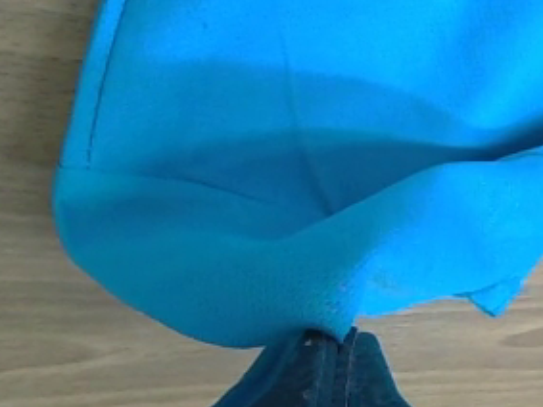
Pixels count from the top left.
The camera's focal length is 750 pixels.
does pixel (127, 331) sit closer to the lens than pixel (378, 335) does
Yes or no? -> yes
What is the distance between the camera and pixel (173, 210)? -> Around 7.9 inches.
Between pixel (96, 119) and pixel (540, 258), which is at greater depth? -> Pixel (540, 258) is further.
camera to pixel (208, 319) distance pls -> Maybe 6.8 inches.
